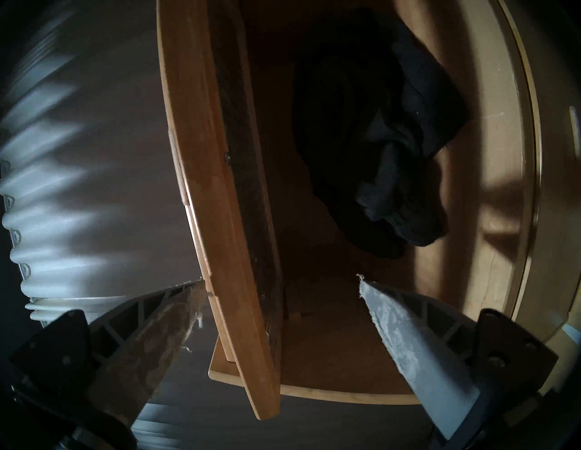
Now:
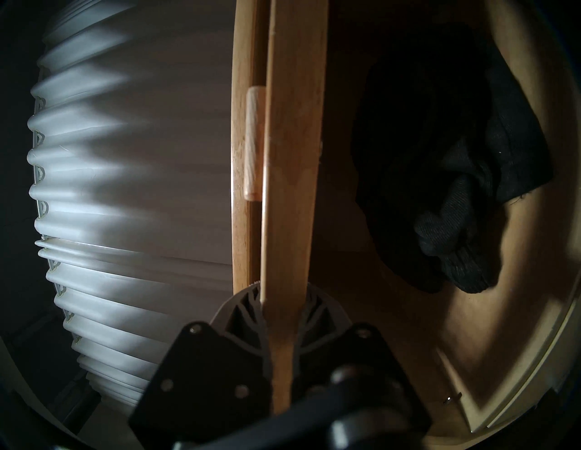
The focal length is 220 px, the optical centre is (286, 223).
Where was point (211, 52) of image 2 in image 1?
[158, 85]
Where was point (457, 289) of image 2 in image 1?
[416, 249]
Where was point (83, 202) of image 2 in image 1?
[62, 256]
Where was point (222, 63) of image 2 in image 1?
hidden
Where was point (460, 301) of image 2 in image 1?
[422, 258]
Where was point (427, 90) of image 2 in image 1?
[339, 76]
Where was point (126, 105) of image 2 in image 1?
[85, 152]
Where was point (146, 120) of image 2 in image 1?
[108, 163]
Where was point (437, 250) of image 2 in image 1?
[379, 214]
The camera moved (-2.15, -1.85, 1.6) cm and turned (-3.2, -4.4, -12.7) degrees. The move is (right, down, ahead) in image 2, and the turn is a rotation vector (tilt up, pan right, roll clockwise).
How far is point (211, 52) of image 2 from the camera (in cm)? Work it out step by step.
In image 1: (158, 85)
Lens distortion: too large to triangulate
Depth by eye: about 82.6 cm
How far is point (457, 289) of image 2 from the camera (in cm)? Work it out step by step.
In image 1: (416, 249)
Lens distortion: too large to triangulate
Depth by eye: about 18.6 cm
